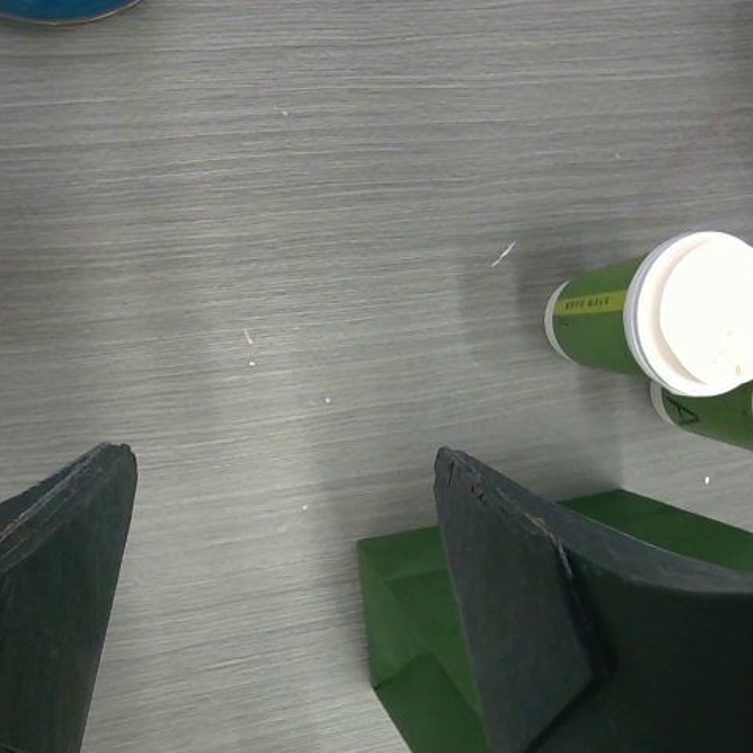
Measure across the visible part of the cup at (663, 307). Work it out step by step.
True span ≈ 8.2 cm
Endpoints: (642, 255), (698, 395)
Span in the image = √((698 − 642)² + (395 − 255)²) = 151 px
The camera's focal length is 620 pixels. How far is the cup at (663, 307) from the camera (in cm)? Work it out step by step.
Depth = focal length × true span ÷ span in the image = 620 × 8.2 ÷ 151 = 33.7 cm
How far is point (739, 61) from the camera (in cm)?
44.9
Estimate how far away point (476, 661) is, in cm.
11.6
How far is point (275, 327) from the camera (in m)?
0.40
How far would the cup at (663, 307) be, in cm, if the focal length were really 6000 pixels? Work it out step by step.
Depth = focal length × true span ÷ span in the image = 6000 × 8.2 ÷ 151 = 325.8 cm
